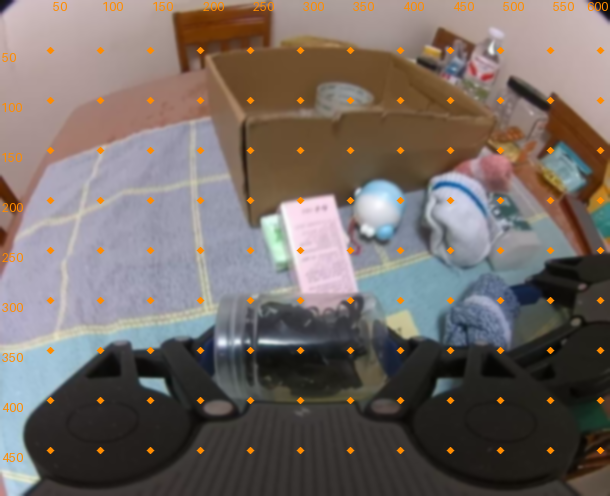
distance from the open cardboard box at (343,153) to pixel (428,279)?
0.131 m.
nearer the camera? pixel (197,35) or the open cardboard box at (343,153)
The open cardboard box at (343,153).
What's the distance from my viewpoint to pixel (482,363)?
0.075 m.
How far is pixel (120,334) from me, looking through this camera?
0.182 m.
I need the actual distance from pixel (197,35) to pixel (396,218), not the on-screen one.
1.086 m.
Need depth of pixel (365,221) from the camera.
0.237 m.
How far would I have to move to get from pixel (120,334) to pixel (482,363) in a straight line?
0.227 m.
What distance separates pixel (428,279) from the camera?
0.235 m.
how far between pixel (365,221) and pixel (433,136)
0.106 m.
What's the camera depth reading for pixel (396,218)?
0.233 m.
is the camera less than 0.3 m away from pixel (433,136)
Yes.
